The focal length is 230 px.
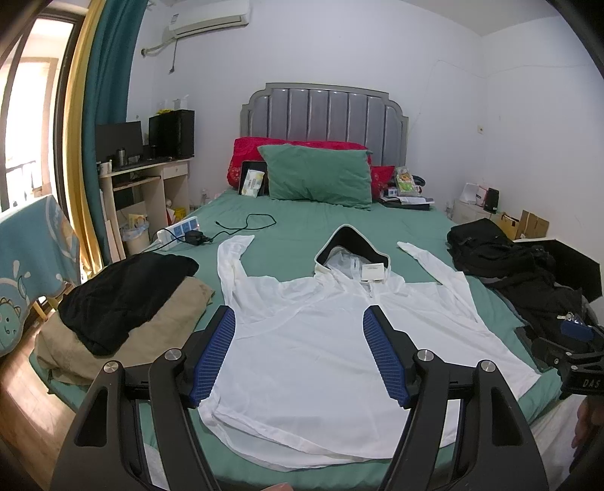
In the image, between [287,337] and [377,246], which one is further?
[377,246]

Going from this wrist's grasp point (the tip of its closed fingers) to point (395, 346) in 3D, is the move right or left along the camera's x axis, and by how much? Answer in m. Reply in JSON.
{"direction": "right", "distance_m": 0.039}

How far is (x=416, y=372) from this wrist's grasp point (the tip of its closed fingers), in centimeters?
7.6

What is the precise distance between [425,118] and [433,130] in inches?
5.50

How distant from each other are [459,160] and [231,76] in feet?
7.726

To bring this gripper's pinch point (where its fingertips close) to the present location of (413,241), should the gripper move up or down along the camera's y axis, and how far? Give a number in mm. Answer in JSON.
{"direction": "up", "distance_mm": 61}

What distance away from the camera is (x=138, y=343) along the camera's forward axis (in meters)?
0.277

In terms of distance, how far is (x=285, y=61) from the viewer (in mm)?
1541

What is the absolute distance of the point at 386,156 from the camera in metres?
1.855

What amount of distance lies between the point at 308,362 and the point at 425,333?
0.833 ft

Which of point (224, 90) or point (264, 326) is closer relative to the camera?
point (264, 326)

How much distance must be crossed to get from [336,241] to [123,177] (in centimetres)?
155.2

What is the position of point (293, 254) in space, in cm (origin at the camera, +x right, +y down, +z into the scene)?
(-1.9, 2.2, 74.6)

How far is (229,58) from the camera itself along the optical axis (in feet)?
4.954

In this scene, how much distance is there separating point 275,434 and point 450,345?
0.370 metres

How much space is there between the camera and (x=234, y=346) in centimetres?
37.4

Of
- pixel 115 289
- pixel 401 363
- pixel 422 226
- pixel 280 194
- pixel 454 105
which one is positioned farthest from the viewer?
pixel 454 105

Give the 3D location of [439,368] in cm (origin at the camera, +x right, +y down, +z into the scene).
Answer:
(5.2, 4.5, 6.6)

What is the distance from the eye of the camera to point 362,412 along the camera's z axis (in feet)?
0.859

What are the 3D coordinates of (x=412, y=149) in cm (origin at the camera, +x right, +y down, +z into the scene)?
(106.4, -91.9, 186.6)

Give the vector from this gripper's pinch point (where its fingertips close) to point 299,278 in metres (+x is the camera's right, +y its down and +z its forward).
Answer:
(0.001, 0.046, 0.463)

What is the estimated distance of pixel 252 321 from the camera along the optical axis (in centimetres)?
43.6

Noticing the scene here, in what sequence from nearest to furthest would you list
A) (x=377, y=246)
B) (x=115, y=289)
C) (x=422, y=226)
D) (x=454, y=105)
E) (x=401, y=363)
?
1. (x=401, y=363)
2. (x=115, y=289)
3. (x=377, y=246)
4. (x=422, y=226)
5. (x=454, y=105)

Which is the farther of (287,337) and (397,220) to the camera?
(397,220)

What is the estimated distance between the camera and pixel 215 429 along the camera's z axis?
223mm

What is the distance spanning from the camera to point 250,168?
1483 millimetres

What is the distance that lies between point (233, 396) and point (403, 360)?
0.981ft
